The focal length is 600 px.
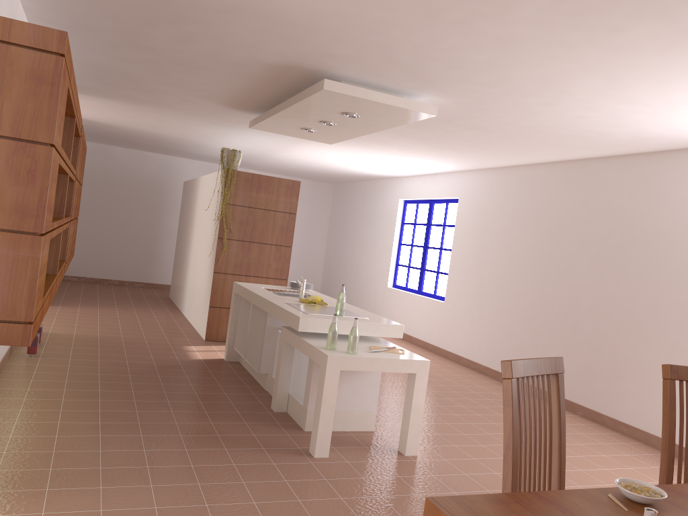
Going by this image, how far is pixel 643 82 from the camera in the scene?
3450mm

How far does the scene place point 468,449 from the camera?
14.0 ft

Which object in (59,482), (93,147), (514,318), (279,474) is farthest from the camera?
(93,147)

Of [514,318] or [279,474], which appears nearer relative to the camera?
[279,474]

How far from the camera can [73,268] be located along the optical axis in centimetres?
1061

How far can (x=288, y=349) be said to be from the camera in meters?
4.53

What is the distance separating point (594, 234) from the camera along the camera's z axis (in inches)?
228

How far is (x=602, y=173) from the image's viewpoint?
5792 mm

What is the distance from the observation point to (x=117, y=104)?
6.45 meters

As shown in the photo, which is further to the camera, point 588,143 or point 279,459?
point 588,143

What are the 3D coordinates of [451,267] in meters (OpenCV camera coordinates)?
(1.45, 0.13, 8.02)

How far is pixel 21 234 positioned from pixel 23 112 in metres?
0.45

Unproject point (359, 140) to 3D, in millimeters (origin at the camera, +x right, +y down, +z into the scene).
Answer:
(169, -1319, 6666)

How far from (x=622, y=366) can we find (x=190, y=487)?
157 inches

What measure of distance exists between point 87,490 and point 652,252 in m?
4.69

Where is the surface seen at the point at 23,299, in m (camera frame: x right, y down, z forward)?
(-1.21, 0.16, 2.25)

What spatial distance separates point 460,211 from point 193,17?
5.25m

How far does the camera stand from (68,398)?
4194mm

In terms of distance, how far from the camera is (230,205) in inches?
269

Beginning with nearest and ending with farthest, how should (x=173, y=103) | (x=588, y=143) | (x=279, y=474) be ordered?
(x=279, y=474) → (x=588, y=143) → (x=173, y=103)

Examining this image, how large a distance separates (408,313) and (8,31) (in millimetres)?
7325

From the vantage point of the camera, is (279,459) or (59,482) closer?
(59,482)

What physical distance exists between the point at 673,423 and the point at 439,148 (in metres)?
4.66
